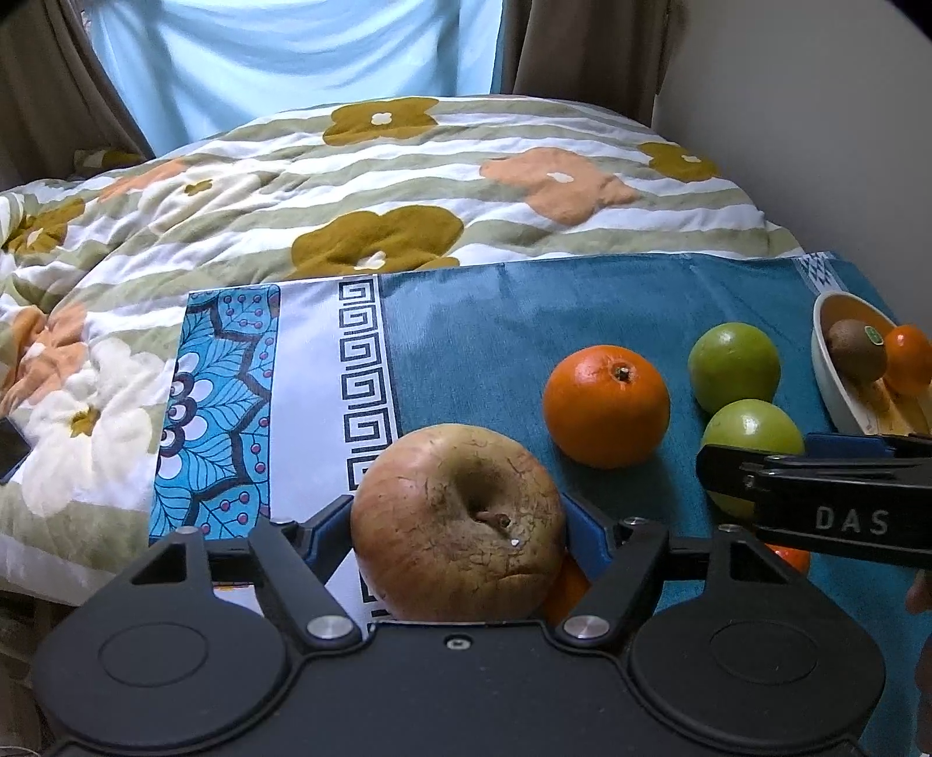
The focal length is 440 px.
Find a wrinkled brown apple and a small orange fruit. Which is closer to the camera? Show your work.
Wrinkled brown apple: pixel (458, 519), depth: about 11.6 cm
Small orange fruit: pixel (606, 400), depth: about 16.8 cm
Depths: 11.6 < 16.8
Answer: wrinkled brown apple
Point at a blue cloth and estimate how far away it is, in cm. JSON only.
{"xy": [192, 85], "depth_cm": 88.1}
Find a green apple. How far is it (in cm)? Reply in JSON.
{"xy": [733, 364], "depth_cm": 18.4}
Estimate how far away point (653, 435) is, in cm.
17.5
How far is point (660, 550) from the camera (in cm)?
8.6
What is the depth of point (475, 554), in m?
0.110
